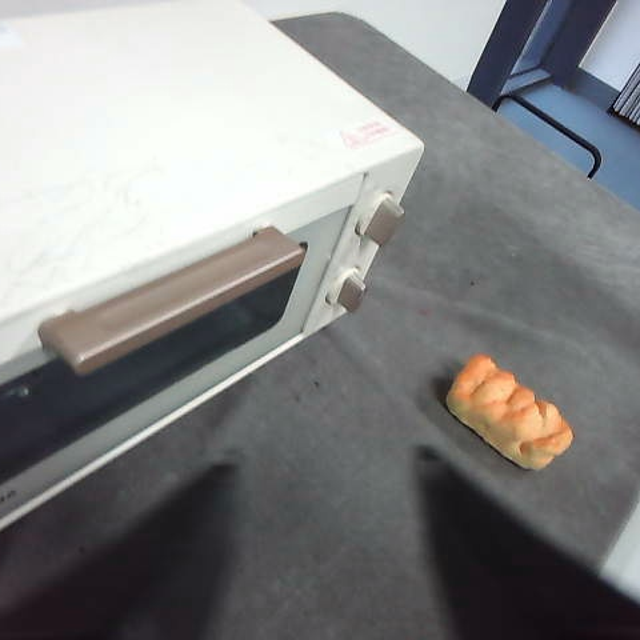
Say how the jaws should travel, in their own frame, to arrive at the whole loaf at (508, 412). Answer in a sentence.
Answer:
Move the gripper 5.7 inches right, 6.8 inches down and 13.2 inches forward.
